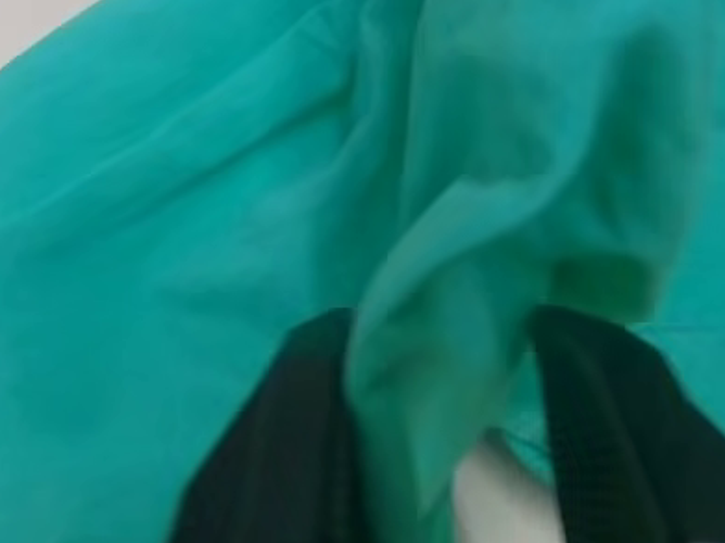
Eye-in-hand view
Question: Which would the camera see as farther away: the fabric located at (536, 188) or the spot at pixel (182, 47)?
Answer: spot at pixel (182, 47)

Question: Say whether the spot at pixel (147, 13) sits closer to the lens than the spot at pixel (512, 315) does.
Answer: No.

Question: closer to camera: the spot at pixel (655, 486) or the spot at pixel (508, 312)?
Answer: spot at pixel (655, 486)

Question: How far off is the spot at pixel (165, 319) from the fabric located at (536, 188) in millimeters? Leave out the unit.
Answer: 77

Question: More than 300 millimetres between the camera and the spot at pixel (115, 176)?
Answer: No.

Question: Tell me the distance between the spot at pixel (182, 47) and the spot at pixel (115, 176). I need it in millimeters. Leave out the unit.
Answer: 32

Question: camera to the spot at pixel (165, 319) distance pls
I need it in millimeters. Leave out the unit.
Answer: 132

